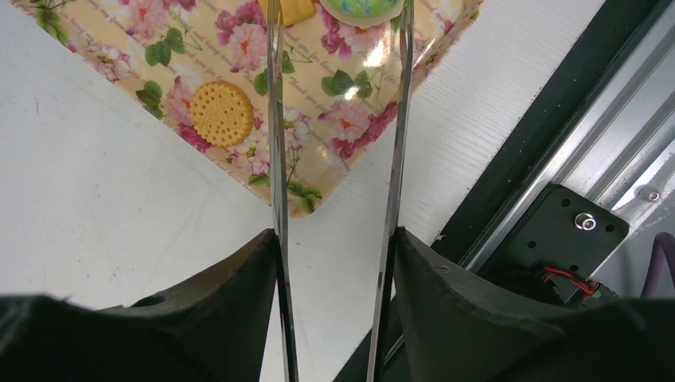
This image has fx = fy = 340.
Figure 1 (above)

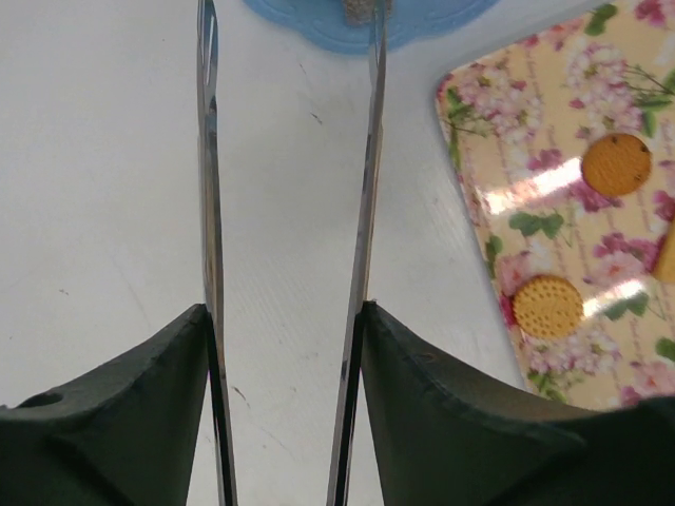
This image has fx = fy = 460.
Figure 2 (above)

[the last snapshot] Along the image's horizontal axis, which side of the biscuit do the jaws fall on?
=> Left.
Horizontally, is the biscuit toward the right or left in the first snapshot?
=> Left.
